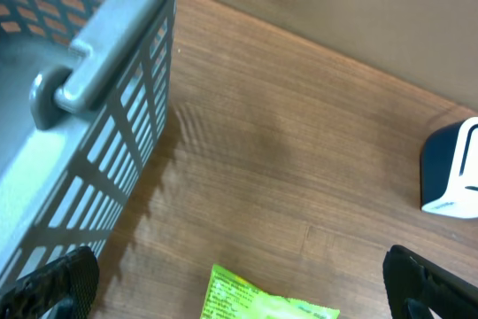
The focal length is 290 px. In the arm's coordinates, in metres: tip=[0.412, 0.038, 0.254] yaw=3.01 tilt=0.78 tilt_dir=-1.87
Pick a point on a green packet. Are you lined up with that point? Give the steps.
Green packet: pixel (235, 300)
Where the gripper would land if it went straight down: (205, 255)
Offset right in the picture ≈ 0.032 m
Offset up in the picture ≈ -0.046 m
Picture right, in the arm's axes = (cos(yaw), sin(yaw)) = (cos(3.01), sin(3.01)) = (-0.991, 0.131)
Picture up, in the arm's axes = (-sin(yaw), cos(yaw)) = (-0.131, -0.991)
Move = offset right · picture right + offset up · picture up = 0.032 · (-0.991, 0.131) + (-0.046) · (-0.131, -0.991) = (-0.026, 0.050) m
New position = tip + move = (0.412, 0.038) + (-0.026, 0.050) = (0.386, 0.088) m
Length of the move = √((-0.026)² + 0.050²) = 0.056 m
Lined up (within 0.02 m)? 0.056 ≥ 0.02, so no
